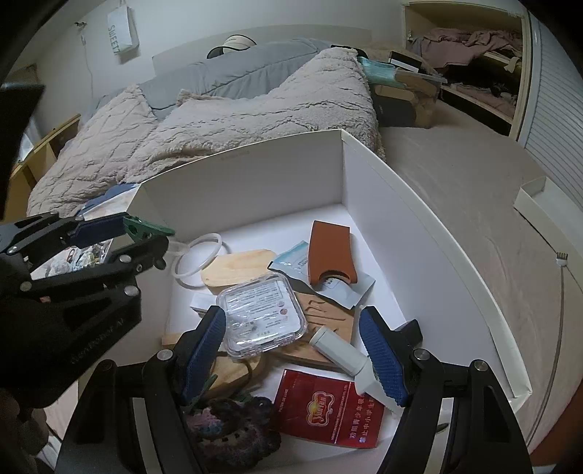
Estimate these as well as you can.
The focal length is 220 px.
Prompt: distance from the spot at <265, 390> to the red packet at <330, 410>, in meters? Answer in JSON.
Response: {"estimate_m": 0.064}

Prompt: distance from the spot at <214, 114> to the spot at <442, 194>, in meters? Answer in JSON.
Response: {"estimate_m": 0.553}

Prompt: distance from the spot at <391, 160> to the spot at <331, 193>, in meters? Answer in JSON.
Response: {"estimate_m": 0.233}

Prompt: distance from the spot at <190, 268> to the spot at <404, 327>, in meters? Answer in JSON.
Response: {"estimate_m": 0.259}

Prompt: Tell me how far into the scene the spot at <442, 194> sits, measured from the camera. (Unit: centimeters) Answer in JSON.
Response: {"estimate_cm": 34.0}

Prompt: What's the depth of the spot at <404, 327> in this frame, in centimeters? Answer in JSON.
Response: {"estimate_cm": 16.9}

